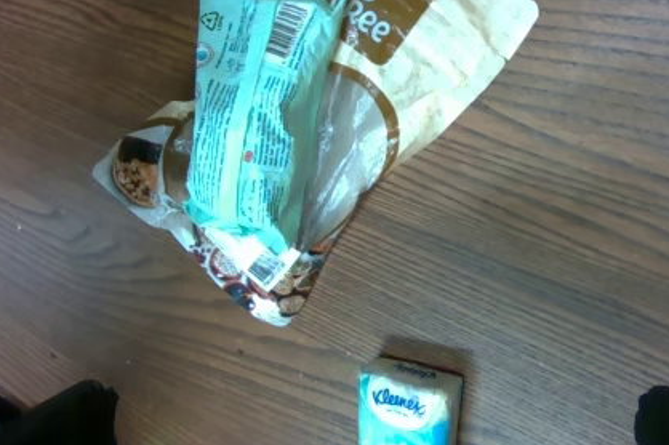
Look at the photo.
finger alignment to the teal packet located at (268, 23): Left by 55mm, then up by 55mm
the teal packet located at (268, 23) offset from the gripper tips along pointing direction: 175mm
